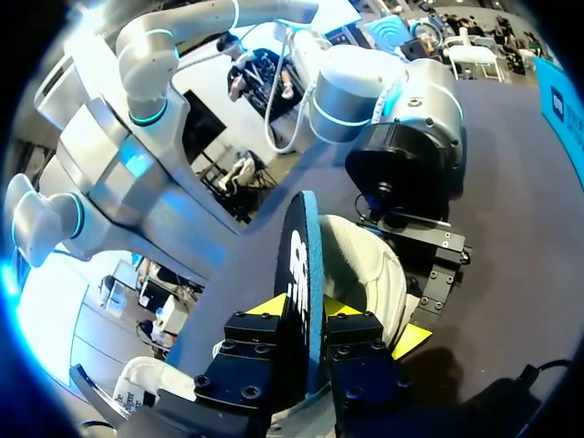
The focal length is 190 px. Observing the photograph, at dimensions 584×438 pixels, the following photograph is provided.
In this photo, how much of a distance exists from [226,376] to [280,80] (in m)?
1.683

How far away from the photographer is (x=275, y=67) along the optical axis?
114.9 centimetres

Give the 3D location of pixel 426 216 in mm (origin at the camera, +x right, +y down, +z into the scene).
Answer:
(96, -6, 130)

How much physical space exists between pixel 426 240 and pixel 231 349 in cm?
14.0

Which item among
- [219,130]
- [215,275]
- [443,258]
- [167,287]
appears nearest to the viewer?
[443,258]

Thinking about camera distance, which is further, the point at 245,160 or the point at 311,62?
the point at 245,160

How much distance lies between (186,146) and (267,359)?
268.4 centimetres

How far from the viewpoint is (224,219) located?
742 millimetres

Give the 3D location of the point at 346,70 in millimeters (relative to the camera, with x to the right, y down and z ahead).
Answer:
(49, -182, 170)

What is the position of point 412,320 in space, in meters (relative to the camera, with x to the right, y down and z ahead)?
(0.075, 0.067, 0.106)

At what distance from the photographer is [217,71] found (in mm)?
1996

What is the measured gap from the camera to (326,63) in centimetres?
17.6

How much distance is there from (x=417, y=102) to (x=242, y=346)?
24.2 cm

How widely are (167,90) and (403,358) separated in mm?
696

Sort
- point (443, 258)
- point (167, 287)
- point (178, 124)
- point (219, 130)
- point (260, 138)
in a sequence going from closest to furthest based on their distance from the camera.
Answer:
point (443, 258), point (178, 124), point (167, 287), point (219, 130), point (260, 138)

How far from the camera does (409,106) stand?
0.487 ft

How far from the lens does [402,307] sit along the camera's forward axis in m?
0.108

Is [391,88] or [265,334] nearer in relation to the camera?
[265,334]

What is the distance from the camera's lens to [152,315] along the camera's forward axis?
163.6 centimetres

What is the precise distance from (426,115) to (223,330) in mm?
396

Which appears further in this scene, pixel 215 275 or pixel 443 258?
pixel 215 275

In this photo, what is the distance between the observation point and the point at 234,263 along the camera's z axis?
14.21 inches

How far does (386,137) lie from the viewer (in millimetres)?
101
